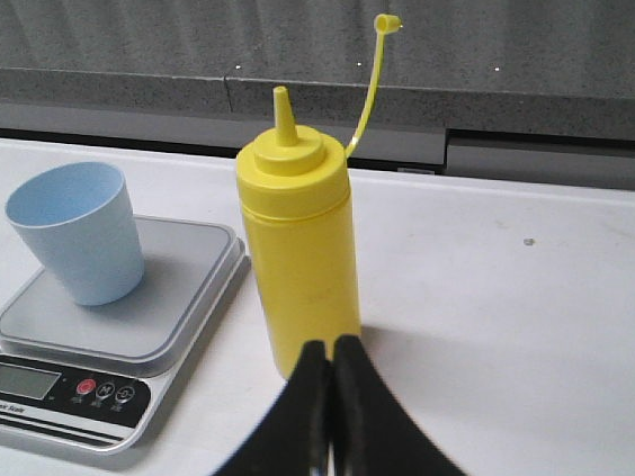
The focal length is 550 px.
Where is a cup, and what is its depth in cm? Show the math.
Location: (95, 243)
Opposite edges: (58, 167), (92, 305)
Size in pixels = √((92 - 58)² + (305 - 167)²) = 142 px
Actual size ≈ 10.0 cm
Depth = focal length · actual size / size in pixels = 550 · 10.0 / 142 = 38.7 cm
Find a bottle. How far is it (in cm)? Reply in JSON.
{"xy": [293, 178], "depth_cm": 28.3}
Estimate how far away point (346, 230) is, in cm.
31.5
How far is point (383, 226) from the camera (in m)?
0.507
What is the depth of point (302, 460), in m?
0.071
